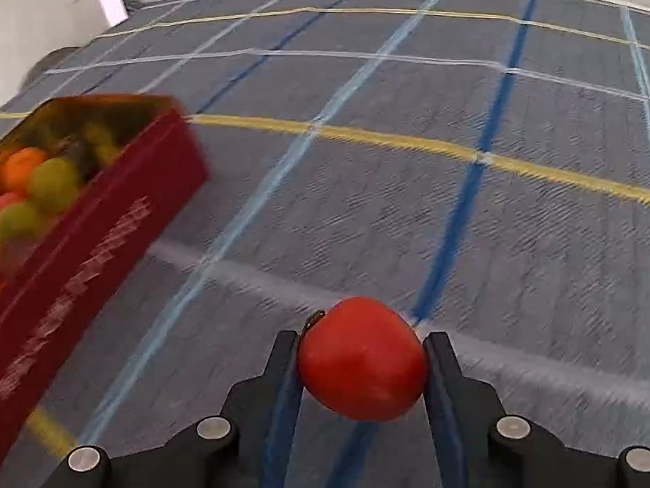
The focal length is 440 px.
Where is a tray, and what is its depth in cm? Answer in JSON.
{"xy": [78, 261], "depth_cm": 17.0}
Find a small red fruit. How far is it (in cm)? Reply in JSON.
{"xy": [362, 358], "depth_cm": 10.2}
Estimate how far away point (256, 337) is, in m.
0.17
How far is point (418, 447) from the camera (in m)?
0.13
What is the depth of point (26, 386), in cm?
14.6
